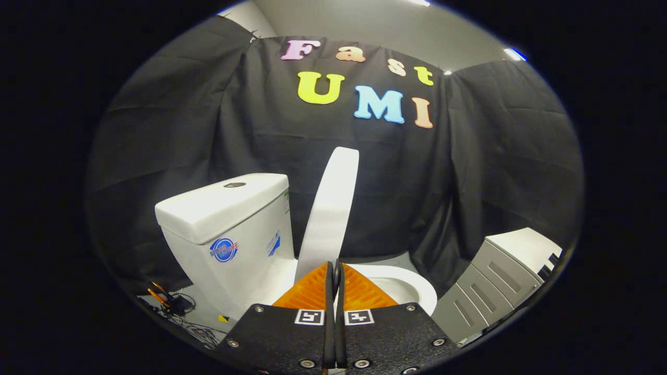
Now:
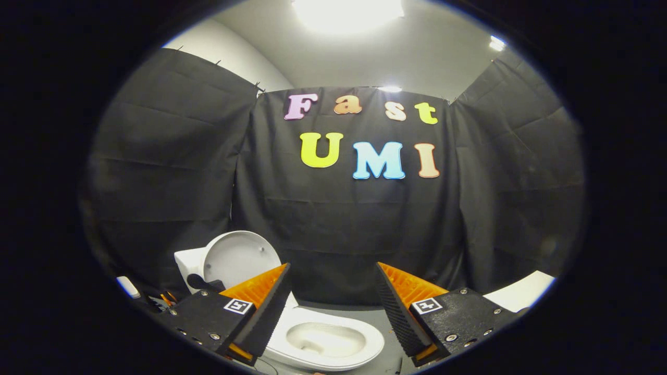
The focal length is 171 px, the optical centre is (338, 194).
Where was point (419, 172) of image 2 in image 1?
[415, 121]
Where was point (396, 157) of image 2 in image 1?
[396, 103]
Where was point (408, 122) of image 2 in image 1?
[408, 79]
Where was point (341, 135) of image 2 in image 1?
[342, 77]
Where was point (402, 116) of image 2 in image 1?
[402, 73]
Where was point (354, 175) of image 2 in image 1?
[355, 113]
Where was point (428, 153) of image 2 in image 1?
[423, 107]
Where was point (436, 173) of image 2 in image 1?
[430, 125]
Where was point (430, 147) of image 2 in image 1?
[426, 102]
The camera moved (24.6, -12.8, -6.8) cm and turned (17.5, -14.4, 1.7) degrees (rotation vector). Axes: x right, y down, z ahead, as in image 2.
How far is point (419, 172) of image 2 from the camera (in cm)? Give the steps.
Same point in image 1: (415, 121)
Lens distortion: too large to triangulate
Depth ~ 107.2 cm
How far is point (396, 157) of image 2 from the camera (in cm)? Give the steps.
Same point in image 1: (396, 103)
Lens distortion: too large to triangulate
Depth ~ 111.6 cm
